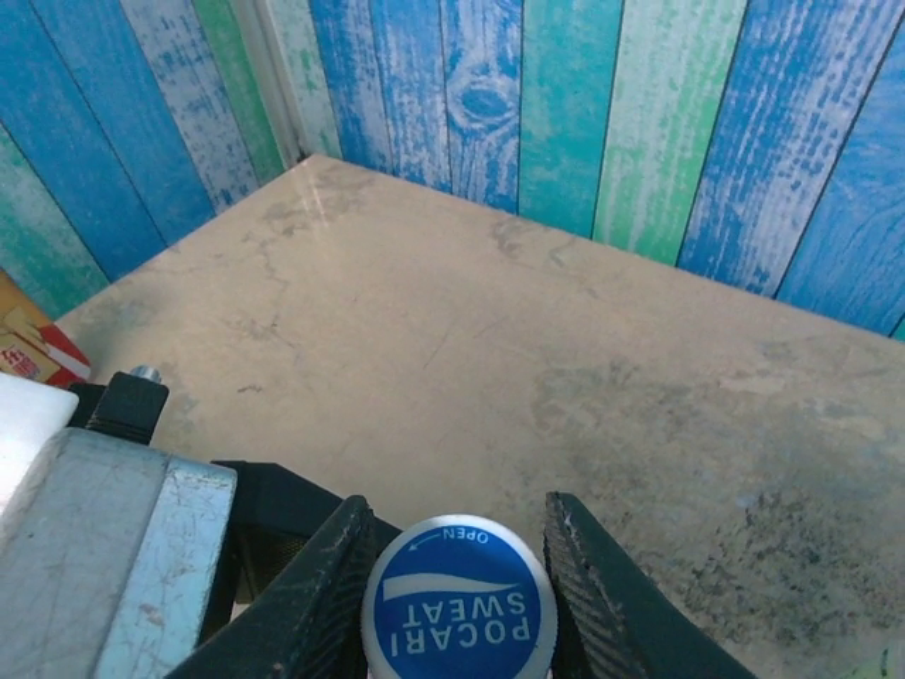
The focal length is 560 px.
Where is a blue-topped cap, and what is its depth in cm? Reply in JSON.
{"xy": [460, 601], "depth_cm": 7.9}
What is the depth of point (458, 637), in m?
0.076
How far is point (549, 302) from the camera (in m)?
0.529
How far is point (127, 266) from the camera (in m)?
0.686
